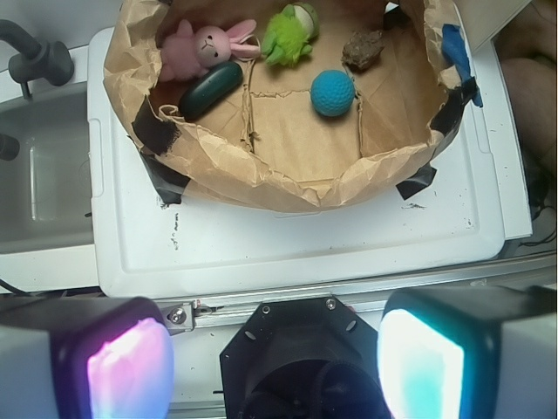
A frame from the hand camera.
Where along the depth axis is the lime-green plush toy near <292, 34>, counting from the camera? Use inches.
10.1 inches
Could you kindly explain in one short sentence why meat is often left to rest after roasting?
Resting helps the meat keep more of its juices when it is cut.
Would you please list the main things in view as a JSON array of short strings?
["pink plush rabbit", "lime-green plush toy", "blue dimpled ball", "dark green rounded oblong object", "brown crumpled lump", "brown paper enclosure", "black tape", "blue tape-like material", "white surface", "grey sink", "dark faucet", "gripper with two glowing fingertips"]
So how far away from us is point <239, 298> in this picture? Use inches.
10.8 inches
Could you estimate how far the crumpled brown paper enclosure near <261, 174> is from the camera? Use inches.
6.2 inches
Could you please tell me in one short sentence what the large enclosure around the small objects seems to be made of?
It seems to be made of crumpled brown paper or thin cardboard.
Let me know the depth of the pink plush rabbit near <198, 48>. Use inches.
9.9 inches
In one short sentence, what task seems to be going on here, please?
A gripper seems to be positioned to pick up or sort small objects in an enclosure.
